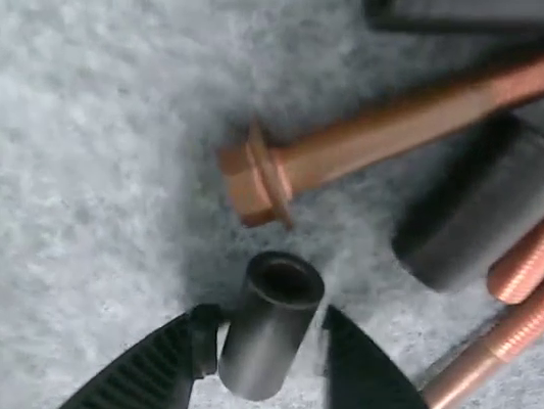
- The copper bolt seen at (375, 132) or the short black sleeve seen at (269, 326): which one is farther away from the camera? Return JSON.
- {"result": "short black sleeve"}
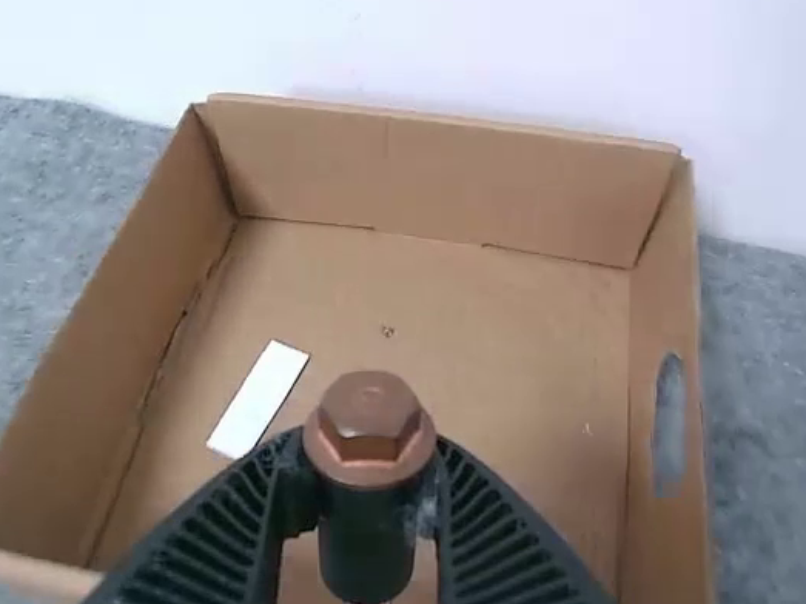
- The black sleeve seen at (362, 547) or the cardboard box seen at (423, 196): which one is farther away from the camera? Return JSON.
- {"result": "cardboard box"}
